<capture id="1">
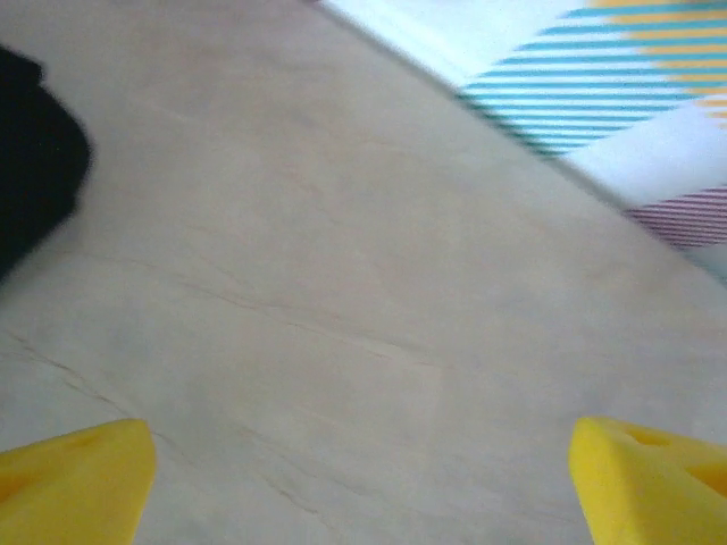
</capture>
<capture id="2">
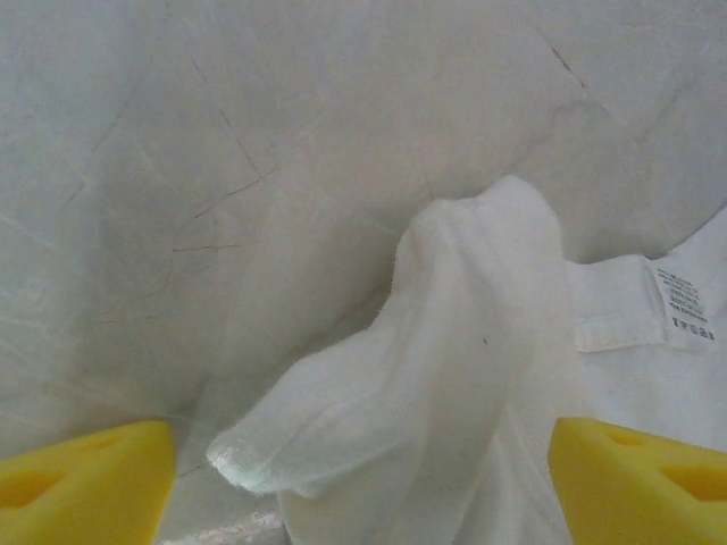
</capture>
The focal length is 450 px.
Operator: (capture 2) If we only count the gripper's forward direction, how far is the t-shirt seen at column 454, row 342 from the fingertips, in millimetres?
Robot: 11 millimeters
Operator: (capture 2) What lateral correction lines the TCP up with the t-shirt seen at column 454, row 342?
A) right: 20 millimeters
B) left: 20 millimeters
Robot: A) right: 20 millimeters
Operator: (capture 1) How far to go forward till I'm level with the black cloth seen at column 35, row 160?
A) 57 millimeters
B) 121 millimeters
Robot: A) 57 millimeters
